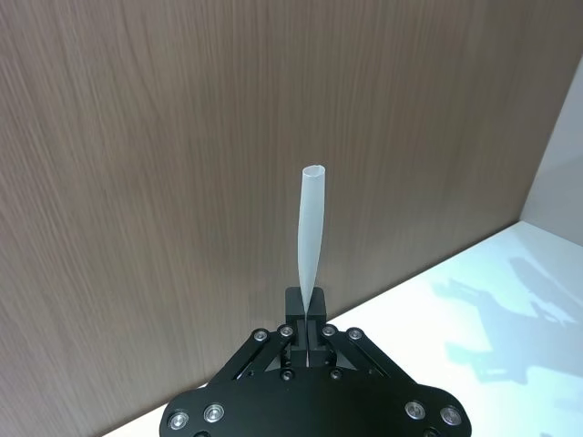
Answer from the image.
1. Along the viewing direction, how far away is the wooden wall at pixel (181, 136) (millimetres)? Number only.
270
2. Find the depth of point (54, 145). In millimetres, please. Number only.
226
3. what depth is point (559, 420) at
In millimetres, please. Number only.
375
